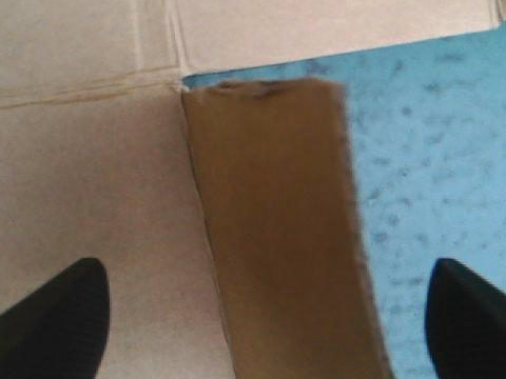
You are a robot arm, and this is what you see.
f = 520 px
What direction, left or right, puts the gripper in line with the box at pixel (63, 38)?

left

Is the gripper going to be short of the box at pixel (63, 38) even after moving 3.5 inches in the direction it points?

no

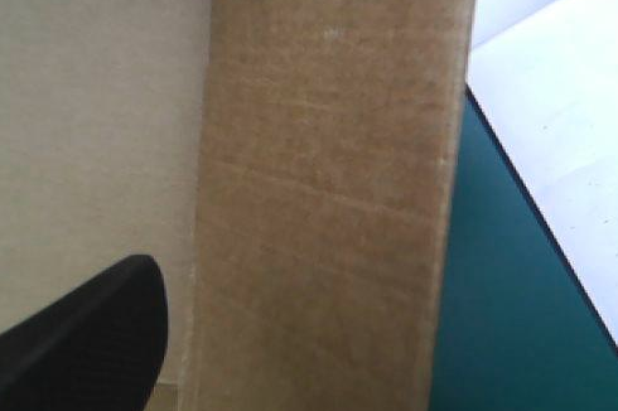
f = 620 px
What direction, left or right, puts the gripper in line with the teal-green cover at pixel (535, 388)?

right

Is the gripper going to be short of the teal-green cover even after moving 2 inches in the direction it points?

yes

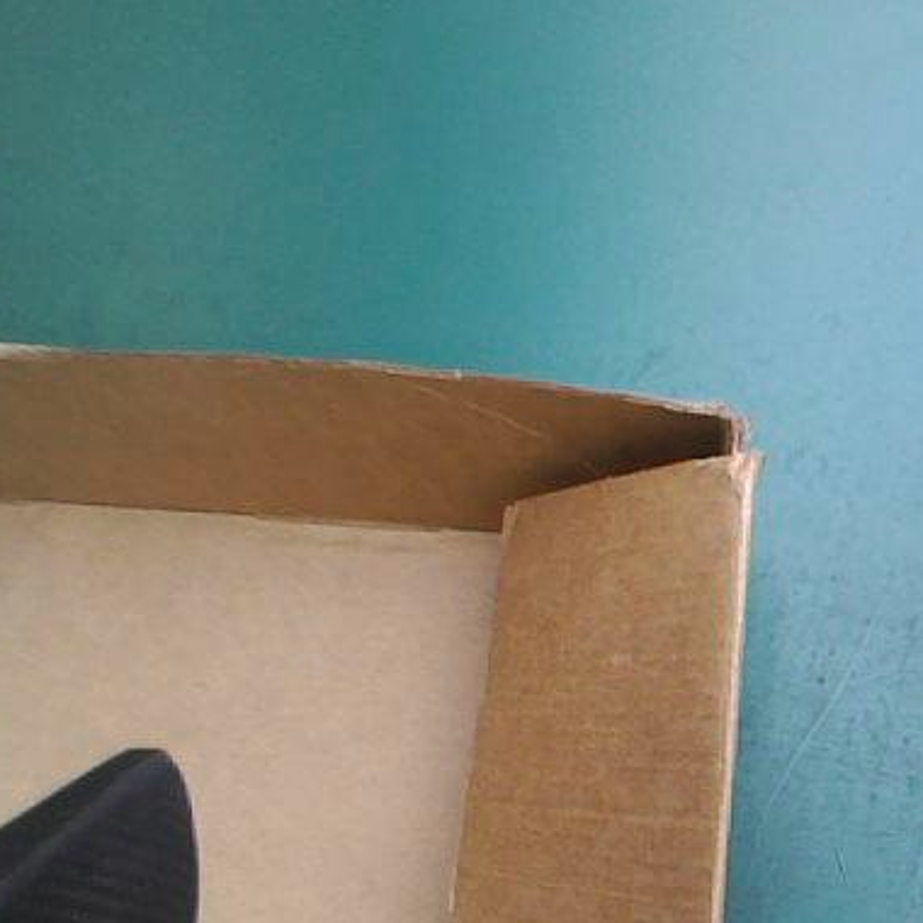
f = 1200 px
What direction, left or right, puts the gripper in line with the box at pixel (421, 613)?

left

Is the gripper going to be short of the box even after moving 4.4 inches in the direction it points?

yes

